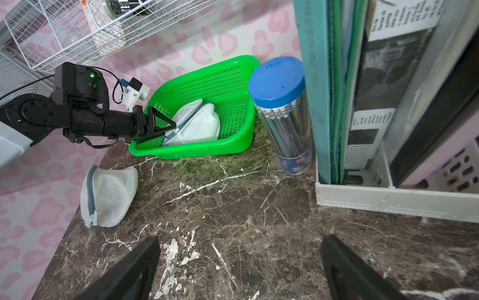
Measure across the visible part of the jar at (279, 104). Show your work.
Real span ≈ 19.8 cm
Endpoints: (273, 58), (288, 173)
Span in pixels = √((288 − 273)² + (173 − 58)²) = 116 px
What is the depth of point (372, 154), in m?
0.253
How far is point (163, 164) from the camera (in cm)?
52.6
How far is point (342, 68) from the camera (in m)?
0.096
